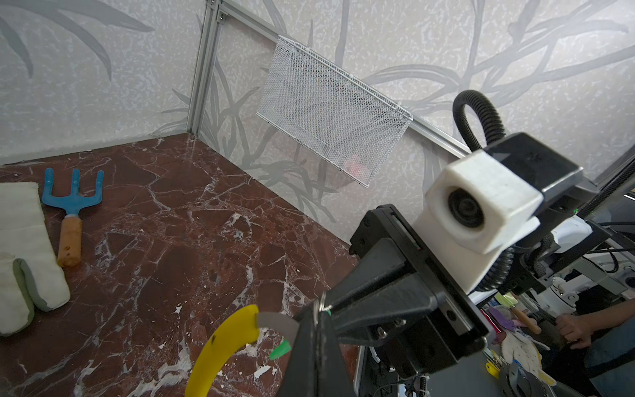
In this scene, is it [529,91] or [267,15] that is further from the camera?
[267,15]

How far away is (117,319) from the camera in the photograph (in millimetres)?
307

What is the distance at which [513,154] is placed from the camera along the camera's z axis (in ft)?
0.312

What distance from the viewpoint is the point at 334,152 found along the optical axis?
59.7cm

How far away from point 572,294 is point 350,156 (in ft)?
3.812

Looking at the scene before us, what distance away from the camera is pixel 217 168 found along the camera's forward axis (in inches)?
26.02

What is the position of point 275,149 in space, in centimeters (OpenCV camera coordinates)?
(-13.2, -14.8, 72.6)

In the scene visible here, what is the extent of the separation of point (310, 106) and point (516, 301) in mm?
936

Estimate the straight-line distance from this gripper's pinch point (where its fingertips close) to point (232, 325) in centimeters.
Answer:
5.5

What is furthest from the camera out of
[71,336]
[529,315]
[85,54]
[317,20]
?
[529,315]

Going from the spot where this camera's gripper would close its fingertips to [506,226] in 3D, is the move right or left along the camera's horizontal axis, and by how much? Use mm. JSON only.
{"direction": "right", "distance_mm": 78}

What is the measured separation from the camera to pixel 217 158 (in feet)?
2.303

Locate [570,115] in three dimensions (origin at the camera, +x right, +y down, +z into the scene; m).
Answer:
(0.543, -0.163, 0.475)

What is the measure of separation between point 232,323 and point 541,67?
696 mm

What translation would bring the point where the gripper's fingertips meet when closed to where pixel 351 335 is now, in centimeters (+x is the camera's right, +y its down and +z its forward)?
(2.4, 3.3, 5.0)

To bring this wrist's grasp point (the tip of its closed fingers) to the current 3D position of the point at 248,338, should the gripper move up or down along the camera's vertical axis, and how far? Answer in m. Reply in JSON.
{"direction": "down", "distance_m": 0.020}

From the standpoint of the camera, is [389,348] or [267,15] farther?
[267,15]

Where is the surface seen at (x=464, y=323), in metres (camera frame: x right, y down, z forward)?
(0.086, 0.068, 0.129)

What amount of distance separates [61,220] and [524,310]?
4.077 ft

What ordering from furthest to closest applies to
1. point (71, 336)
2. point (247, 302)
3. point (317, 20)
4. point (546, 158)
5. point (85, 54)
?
1. point (317, 20)
2. point (85, 54)
3. point (247, 302)
4. point (71, 336)
5. point (546, 158)

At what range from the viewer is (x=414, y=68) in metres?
0.536

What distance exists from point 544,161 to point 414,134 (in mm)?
540

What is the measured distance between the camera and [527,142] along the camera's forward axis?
96 millimetres

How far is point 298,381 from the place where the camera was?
0.061 m

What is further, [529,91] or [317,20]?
[317,20]

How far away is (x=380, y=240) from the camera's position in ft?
0.495

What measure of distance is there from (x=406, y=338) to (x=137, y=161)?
2.113 feet
